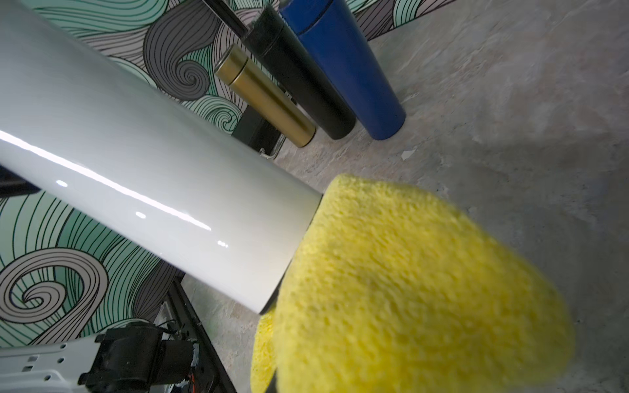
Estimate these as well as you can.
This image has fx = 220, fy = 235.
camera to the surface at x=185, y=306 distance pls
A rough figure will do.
56 centimetres.
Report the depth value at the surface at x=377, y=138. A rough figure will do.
37 centimetres.
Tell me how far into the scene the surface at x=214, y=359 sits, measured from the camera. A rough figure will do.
40 centimetres.
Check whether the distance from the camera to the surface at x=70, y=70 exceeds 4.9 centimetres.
Yes.
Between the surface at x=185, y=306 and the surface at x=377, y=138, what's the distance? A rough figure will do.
59 centimetres.
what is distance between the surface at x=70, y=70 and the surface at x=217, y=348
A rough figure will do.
46 centimetres.
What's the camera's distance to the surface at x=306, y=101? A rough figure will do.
38 centimetres.
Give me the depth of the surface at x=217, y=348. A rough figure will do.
41 centimetres.
